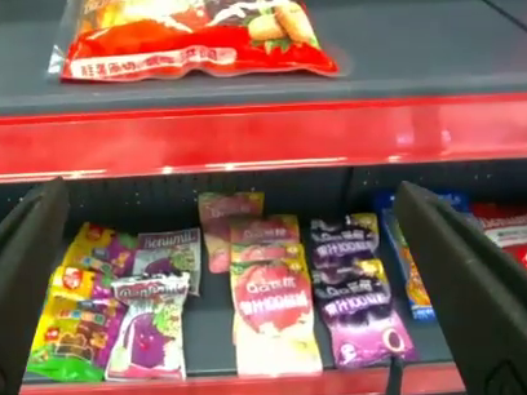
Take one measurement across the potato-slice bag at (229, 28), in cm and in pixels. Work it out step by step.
Real size: about 15.3 cm
Edges: (76, 28), (313, 28)
Size in pixels = 313 - 76 = 237 px
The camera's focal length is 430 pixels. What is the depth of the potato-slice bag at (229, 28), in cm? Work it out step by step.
Depth = focal length * real size / size in pixels = 430 * 15.3 / 237 = 27.8 cm
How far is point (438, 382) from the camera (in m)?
0.571
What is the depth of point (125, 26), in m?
0.268
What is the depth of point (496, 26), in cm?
32.1
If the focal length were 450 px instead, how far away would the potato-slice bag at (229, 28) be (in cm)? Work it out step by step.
Depth = focal length * real size / size in pixels = 450 * 15.3 / 237 = 29.1 cm
